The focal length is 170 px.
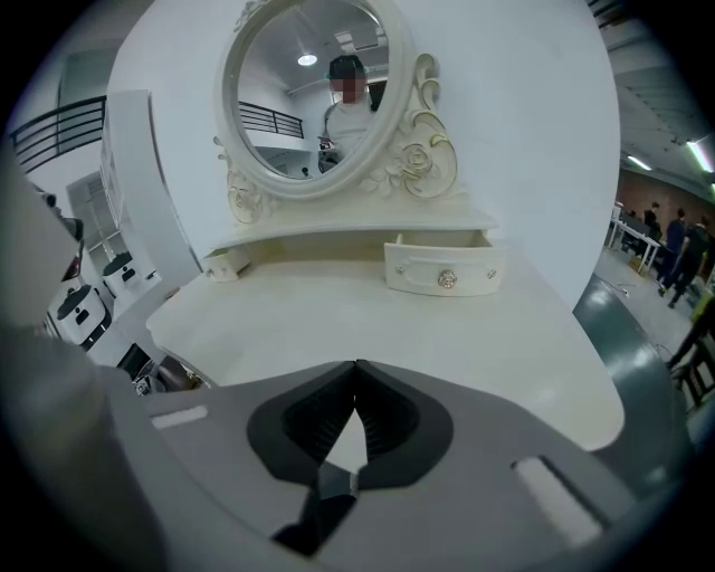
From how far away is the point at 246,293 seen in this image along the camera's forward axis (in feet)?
1.101

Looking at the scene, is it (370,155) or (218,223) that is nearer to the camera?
(370,155)

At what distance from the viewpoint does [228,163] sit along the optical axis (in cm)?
38.3

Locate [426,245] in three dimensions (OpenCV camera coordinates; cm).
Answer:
(12.2, -6.8, 28.6)

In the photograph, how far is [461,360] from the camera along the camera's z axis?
6.24 inches

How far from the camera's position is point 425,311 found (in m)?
0.227

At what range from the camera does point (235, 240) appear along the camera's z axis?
38.8 cm

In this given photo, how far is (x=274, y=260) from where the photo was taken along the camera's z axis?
17.75 inches

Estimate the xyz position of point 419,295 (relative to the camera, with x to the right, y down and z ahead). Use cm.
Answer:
(9.6, 1.9, 25.4)

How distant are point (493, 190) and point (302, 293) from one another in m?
0.467

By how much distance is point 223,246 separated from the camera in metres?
0.398

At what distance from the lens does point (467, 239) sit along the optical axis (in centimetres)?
25.8

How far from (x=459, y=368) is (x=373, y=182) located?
381 mm

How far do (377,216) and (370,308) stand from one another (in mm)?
197

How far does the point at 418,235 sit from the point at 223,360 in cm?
37.2

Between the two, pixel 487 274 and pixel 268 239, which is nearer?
pixel 487 274

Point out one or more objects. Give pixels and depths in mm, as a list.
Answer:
- tiny round knob (448,279): 222 mm

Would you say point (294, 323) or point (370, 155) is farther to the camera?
point (370, 155)
